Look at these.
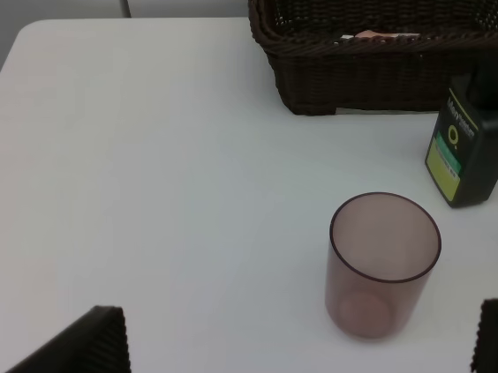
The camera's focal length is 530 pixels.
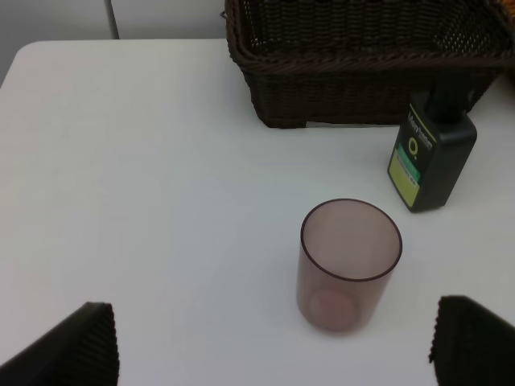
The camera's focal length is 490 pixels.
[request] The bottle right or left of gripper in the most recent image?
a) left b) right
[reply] b
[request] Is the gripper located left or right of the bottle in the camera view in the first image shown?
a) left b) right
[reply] a
